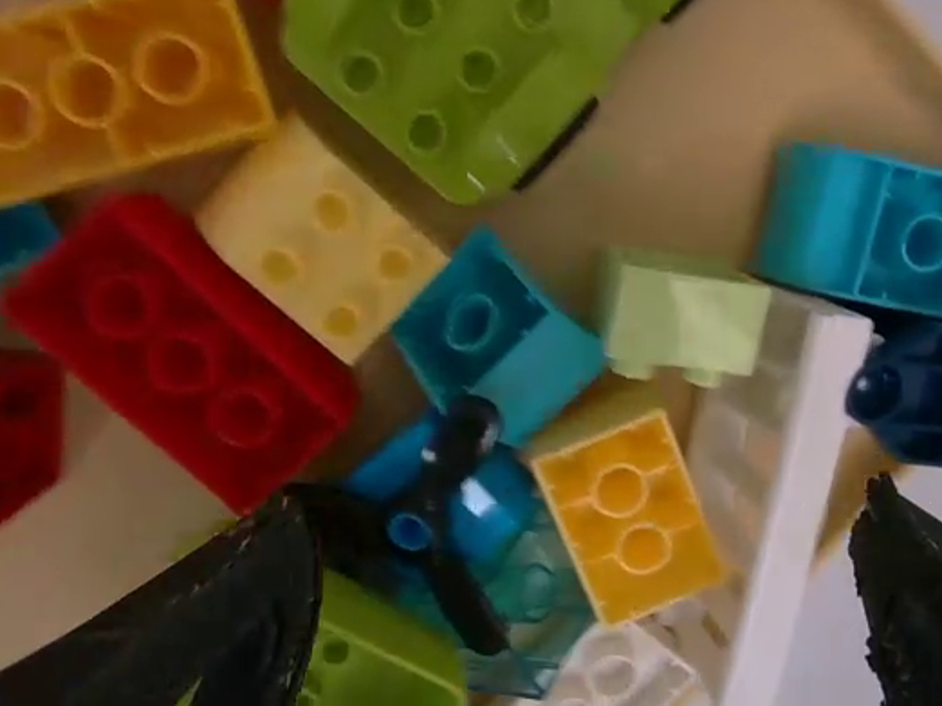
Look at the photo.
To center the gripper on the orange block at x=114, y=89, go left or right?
Left.

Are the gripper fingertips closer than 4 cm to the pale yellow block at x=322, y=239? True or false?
False.

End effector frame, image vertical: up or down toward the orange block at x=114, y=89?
Up.

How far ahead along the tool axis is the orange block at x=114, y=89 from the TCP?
7.0 cm.

